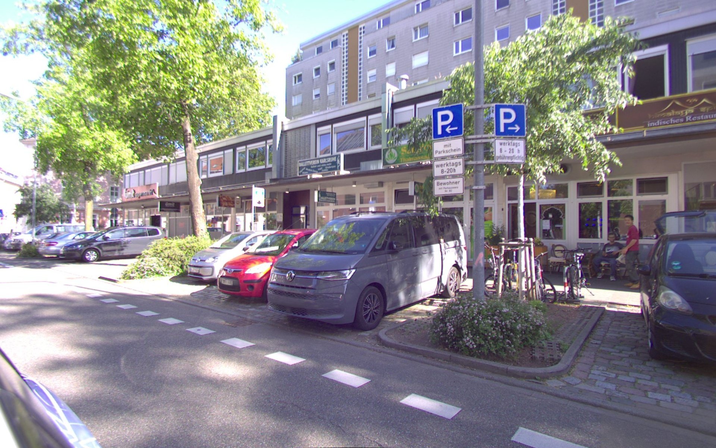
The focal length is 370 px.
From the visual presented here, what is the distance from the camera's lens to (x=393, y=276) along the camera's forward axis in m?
6.17

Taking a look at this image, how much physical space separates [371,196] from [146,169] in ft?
78.0

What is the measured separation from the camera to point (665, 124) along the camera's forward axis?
8.79m

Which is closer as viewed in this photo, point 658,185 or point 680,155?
point 680,155

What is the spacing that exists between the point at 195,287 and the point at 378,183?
348 inches

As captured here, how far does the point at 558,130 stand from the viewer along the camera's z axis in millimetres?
7002

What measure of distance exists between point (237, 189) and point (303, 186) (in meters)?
7.55

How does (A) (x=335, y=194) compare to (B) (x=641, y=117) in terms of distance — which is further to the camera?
(A) (x=335, y=194)

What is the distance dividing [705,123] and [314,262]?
11.3 meters

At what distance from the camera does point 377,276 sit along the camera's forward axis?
5.86m

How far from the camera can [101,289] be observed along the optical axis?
9.97 m

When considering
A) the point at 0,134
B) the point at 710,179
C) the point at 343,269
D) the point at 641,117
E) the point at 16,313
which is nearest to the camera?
the point at 343,269

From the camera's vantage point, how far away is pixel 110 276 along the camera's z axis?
1263 centimetres

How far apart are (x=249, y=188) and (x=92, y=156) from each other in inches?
394

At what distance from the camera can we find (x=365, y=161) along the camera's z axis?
56.0 ft

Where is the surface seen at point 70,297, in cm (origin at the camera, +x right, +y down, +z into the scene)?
(-662, 170, 872)

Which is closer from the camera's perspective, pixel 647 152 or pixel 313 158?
pixel 647 152

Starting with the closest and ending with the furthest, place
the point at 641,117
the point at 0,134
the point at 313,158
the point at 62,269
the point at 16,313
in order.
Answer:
the point at 16,313, the point at 641,117, the point at 62,269, the point at 313,158, the point at 0,134

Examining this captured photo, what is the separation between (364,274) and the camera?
5.63m

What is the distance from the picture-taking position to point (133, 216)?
111ft

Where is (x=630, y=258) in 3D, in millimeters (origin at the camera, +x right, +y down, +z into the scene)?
(6595, 814, 8833)

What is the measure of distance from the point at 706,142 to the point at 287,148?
1698 cm

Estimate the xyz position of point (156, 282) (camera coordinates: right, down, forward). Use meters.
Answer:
(-5.90, 1.75, 11.17)
